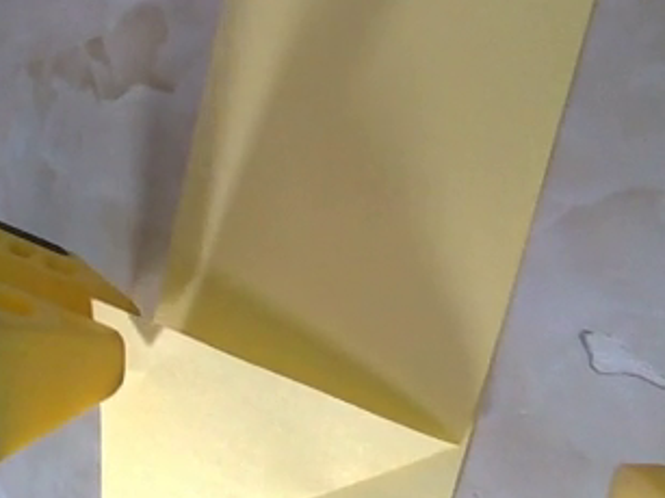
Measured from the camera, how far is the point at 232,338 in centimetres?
22.1

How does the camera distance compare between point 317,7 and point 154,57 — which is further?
point 154,57

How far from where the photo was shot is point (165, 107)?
0.771 feet

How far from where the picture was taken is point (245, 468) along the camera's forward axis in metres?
0.220

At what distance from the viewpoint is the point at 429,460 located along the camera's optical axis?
0.603 ft

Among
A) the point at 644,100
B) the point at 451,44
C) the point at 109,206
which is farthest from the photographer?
the point at 109,206

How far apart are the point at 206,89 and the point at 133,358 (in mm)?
82

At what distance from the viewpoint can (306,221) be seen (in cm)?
20.3

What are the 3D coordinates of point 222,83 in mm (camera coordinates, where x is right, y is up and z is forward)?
(-29, 43, 220)

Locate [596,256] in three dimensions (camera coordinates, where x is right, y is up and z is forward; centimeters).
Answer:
(4.8, -0.1, 15.8)

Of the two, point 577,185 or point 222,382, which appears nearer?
point 577,185

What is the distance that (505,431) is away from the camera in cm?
17.2

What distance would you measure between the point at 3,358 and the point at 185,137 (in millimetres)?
80

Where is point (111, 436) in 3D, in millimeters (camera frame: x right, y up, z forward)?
(-67, -56, 257)

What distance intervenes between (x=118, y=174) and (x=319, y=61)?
0.273ft

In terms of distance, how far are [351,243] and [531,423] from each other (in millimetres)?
55

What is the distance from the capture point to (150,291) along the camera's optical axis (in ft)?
0.794

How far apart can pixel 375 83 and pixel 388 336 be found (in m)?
0.056

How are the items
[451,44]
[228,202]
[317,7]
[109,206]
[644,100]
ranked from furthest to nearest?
[109,206], [228,202], [317,7], [451,44], [644,100]

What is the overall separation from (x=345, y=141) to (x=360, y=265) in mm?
28

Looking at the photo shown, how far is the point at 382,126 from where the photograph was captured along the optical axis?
0.187 metres

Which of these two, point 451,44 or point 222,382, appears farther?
point 222,382

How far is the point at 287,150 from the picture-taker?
206 mm
